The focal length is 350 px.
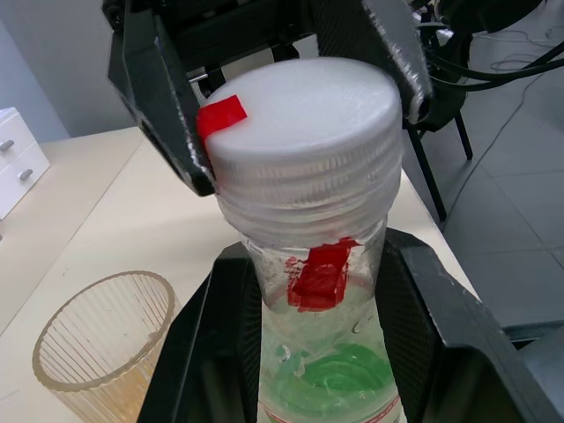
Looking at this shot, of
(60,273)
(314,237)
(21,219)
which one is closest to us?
(314,237)

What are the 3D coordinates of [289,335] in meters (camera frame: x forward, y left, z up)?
(0.089, -0.002, -0.032)

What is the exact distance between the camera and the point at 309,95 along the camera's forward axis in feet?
0.197

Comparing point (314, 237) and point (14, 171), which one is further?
point (14, 171)

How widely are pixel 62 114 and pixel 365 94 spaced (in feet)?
3.101

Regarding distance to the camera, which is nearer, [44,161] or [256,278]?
[256,278]

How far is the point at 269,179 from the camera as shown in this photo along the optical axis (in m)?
0.056

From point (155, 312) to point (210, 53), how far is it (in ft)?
0.518

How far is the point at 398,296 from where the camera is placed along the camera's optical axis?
6.8 centimetres

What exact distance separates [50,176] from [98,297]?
48.3cm

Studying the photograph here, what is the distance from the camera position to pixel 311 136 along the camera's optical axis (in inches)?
2.08

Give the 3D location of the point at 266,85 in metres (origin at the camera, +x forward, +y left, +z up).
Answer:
(0.065, 0.003, 0.023)

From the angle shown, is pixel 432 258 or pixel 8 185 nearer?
pixel 432 258

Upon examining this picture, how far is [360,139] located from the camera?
0.173ft

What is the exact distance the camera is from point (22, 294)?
34.4cm

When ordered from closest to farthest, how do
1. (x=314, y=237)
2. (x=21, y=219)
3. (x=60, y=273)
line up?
(x=314, y=237)
(x=60, y=273)
(x=21, y=219)

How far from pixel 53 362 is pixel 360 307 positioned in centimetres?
16.8

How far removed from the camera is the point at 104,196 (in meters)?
0.484

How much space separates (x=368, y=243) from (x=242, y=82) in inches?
1.59

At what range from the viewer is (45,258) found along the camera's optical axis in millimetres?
387

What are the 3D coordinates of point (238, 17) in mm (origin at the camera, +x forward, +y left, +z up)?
(108, 14, 61)

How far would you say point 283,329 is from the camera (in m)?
0.088
